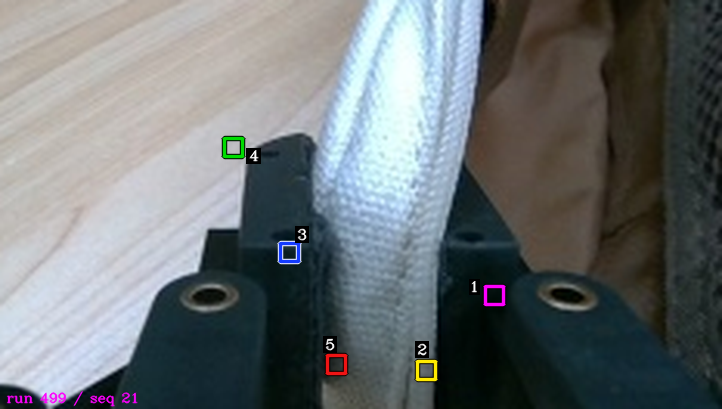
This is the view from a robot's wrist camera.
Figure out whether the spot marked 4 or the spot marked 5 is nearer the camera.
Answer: the spot marked 5
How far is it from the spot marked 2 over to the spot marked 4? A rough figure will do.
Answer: 13 cm
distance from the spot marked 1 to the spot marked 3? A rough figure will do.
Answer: 3 cm
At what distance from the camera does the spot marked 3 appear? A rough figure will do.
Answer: 8 cm
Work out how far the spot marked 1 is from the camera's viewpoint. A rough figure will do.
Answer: 9 cm
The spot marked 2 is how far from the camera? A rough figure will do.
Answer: 9 cm
